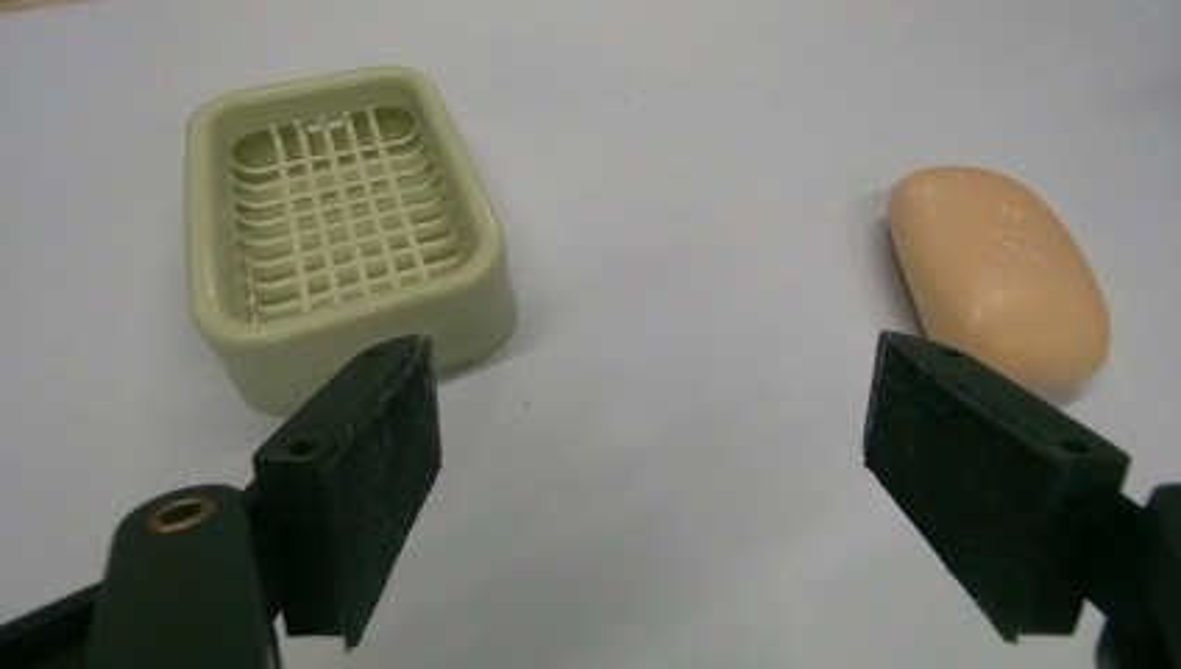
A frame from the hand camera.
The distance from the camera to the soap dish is one hundred ninety-six millimetres.
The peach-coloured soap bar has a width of fifty-four millimetres.
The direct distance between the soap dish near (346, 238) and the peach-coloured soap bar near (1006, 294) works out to two hundred three millimetres.
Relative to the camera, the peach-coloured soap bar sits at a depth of one hundred seventy-four millimetres.
